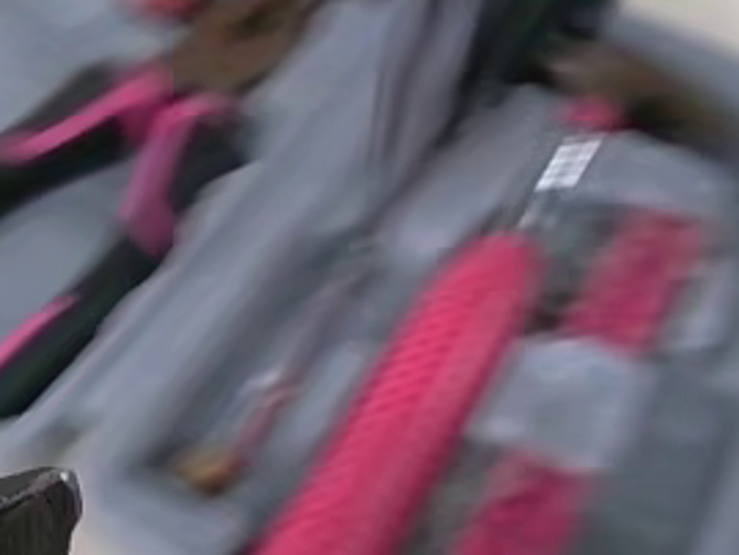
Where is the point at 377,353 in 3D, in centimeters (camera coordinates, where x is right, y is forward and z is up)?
(0.2, 23.7, -1.7)

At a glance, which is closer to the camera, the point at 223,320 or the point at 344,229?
the point at 223,320

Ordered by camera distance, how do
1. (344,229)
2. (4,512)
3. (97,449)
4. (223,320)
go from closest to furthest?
(4,512) → (97,449) → (223,320) → (344,229)

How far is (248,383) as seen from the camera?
22.6 centimetres

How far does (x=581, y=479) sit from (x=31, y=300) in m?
0.122

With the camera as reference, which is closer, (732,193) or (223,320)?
(223,320)

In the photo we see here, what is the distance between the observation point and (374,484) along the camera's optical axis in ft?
0.671

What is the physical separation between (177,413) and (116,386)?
0.043 feet

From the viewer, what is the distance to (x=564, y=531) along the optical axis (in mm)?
205

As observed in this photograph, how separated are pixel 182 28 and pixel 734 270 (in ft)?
0.499

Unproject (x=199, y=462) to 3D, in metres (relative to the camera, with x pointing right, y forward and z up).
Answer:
(-0.034, 0.211, -0.037)

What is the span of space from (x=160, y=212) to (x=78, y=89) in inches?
1.77

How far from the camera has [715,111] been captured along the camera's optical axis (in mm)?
294

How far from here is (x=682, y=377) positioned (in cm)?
23.9

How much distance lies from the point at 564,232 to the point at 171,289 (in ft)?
0.309

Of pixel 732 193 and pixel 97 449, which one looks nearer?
pixel 97 449

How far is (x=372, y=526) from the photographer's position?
20.0 cm

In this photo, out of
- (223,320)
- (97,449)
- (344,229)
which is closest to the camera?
(97,449)

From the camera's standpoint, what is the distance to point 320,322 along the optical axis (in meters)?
0.240

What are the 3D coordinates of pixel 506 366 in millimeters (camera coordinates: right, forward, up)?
(29, 233, -19)

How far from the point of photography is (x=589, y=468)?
0.706 ft

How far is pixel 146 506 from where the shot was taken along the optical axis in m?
0.197

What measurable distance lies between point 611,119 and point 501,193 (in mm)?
39
